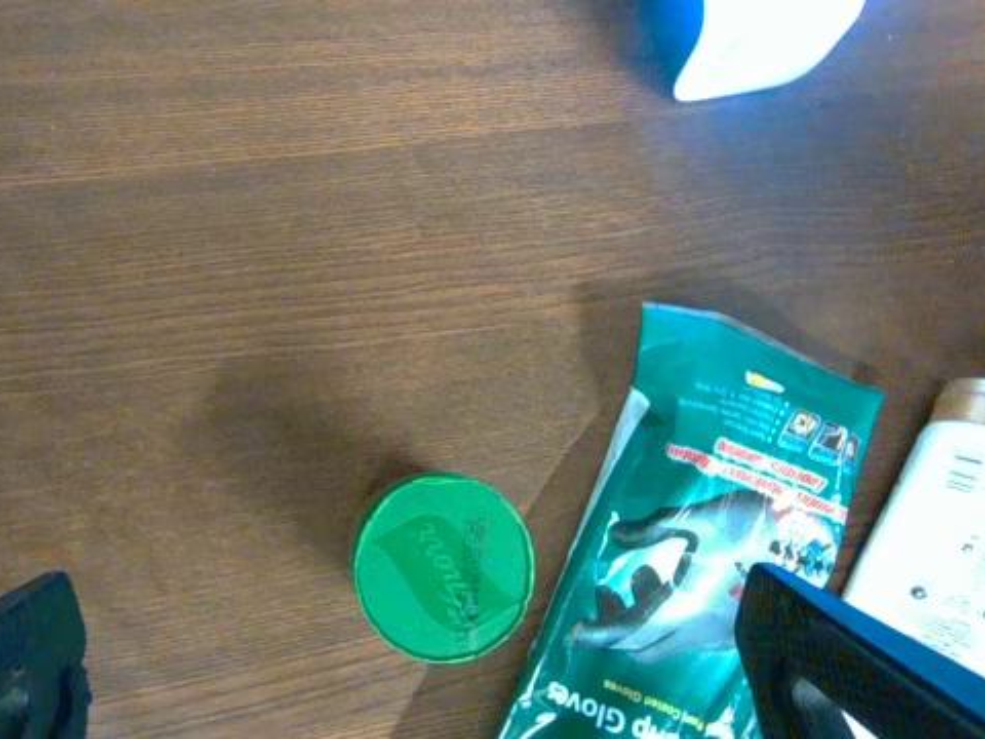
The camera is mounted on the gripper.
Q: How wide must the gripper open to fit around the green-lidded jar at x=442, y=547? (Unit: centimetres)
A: 6.6
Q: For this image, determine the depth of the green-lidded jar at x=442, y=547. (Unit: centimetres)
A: 24.4
